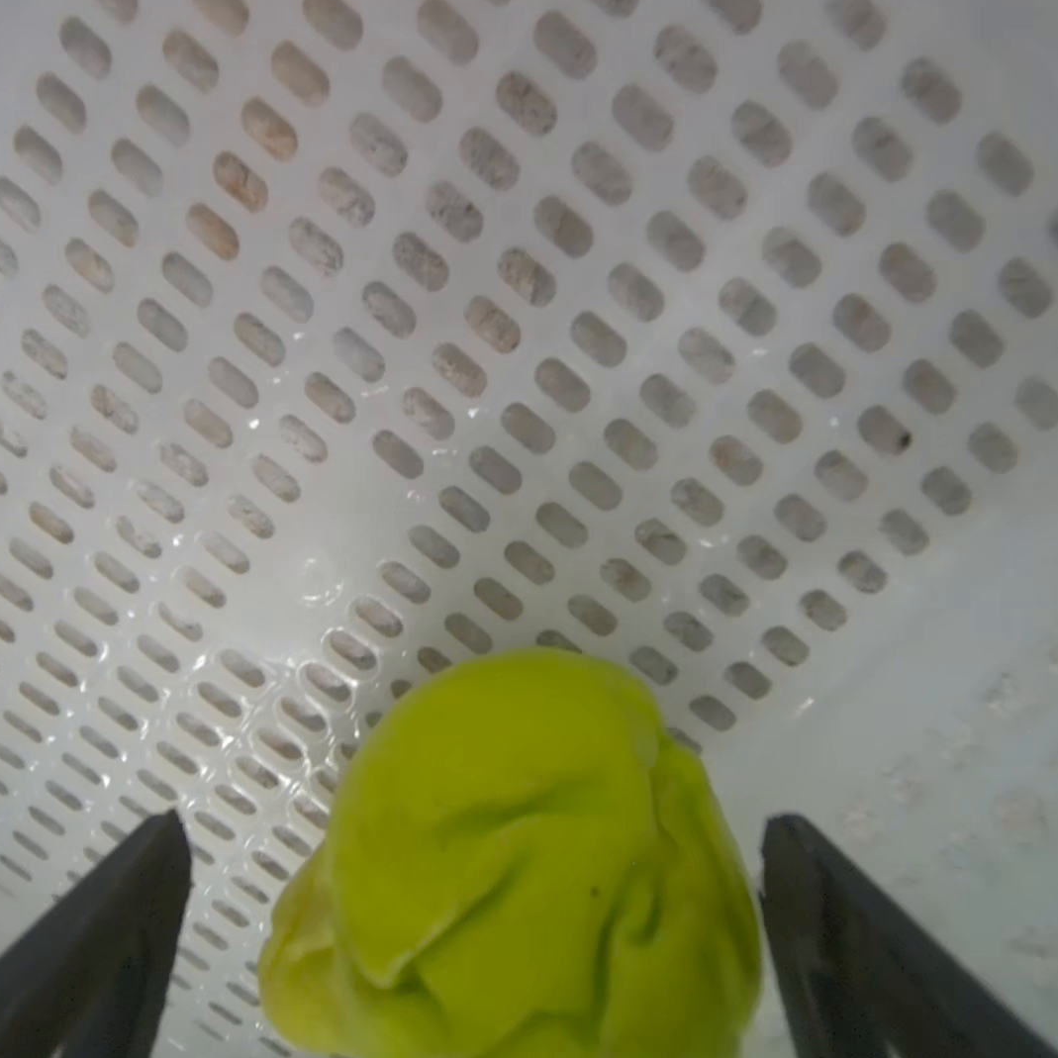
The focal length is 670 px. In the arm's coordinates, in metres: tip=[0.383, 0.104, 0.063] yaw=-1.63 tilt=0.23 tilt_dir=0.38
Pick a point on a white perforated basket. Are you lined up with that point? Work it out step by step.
White perforated basket: at (245, 298)
Spot straight below the gripper: (489, 854)
Offset right in the image ≈ -0.052 m
Offset up in the image ≈ 0.071 m
Image right, in the arm's axes = (cos(yaw), sin(yaw)) = (cos(-1.63), sin(-1.63)) = (-0.059, -0.998)
Image up, in the arm's axes = (-sin(yaw), cos(yaw)) = (0.998, -0.059)
Move = offset right × image right + offset up × image up = -0.052 × (-0.059, -0.998) + 0.071 × (0.998, -0.059) = (0.074, 0.048) m
New position = tip + move = (0.383, 0.104) + (0.074, 0.048) = (0.457, 0.152) m
Distance to move = √(0.074² + 0.048²) = 0.088 m
Lined up (within 0.02 m)? 0.088 ≥ 0.02, so no
